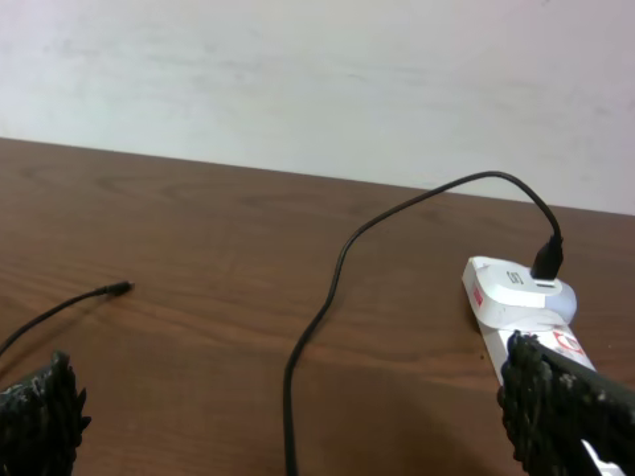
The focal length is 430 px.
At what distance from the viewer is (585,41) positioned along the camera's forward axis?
0.519 m

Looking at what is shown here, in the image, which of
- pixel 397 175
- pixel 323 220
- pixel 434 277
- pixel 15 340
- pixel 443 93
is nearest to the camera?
pixel 15 340

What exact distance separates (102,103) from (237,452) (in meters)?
0.535

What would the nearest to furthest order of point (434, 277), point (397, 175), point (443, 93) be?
point (434, 277) → point (443, 93) → point (397, 175)

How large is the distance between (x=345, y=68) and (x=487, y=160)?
22.6 centimetres

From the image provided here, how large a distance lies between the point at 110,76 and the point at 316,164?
0.313 m

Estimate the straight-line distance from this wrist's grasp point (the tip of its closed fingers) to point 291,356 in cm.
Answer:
23.4

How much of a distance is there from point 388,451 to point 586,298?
0.281 m

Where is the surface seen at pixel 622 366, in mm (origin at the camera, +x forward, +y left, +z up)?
(357, -238, -101)

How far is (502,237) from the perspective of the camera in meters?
0.519

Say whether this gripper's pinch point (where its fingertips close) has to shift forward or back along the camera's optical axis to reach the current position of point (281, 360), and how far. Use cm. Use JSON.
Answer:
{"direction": "forward", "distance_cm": 22.5}

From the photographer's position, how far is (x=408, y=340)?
35.2 cm

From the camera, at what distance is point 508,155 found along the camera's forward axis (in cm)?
59.0

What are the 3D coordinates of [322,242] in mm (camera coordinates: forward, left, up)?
(466, -4, -5)

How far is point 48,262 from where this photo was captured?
38.6 cm

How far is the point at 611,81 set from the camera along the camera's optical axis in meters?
0.540

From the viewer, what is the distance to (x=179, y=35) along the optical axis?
0.538m

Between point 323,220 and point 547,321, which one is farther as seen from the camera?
point 323,220

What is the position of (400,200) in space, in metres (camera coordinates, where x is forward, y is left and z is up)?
(0.578, -0.108, 0.050)

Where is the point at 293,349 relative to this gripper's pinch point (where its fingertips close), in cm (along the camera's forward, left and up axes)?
(23.4, 1.1, -5.1)

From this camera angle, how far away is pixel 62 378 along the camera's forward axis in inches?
3.54

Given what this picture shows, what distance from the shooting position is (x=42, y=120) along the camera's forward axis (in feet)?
2.004

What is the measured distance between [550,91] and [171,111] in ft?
1.616

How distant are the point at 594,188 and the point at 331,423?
52.1 cm

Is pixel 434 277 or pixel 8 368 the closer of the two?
pixel 8 368

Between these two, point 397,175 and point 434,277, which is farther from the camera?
point 397,175

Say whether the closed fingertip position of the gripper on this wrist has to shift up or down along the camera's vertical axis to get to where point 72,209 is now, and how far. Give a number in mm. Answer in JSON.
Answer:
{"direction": "up", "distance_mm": 67}
